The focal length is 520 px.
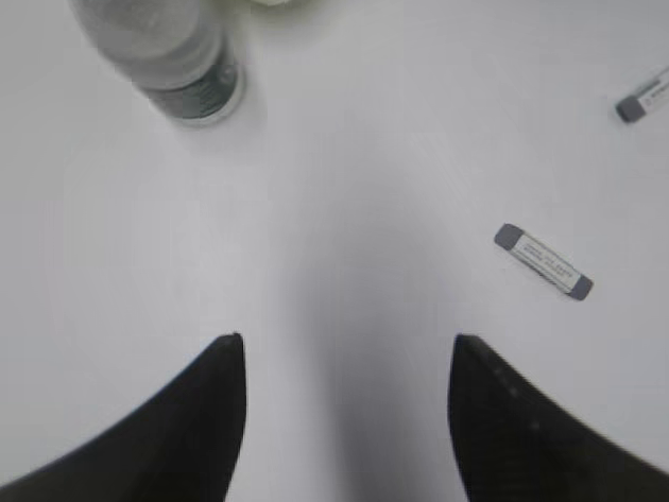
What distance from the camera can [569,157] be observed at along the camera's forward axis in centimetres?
34.2

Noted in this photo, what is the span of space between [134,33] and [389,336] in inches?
8.60

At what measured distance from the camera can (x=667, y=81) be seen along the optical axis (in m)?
0.338

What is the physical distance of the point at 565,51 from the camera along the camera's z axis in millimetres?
345

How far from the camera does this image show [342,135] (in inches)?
13.22

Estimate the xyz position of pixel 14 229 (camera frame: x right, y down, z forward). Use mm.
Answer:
(-196, -13, 324)

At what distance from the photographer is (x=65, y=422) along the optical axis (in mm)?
319

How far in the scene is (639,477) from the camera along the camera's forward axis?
6.8cm

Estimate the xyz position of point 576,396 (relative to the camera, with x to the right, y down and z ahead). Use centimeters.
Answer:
(15.1, 9.1, 33.3)

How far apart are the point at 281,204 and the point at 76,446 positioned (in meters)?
0.189

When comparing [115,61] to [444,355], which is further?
[444,355]

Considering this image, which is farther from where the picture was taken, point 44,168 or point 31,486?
point 44,168

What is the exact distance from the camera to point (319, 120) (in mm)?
336

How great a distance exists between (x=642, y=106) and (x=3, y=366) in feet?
1.407

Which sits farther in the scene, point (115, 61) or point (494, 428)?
point (115, 61)

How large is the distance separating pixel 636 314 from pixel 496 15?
0.215m

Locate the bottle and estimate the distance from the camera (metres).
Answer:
(171,51), 0.226 metres

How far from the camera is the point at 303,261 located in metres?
0.330
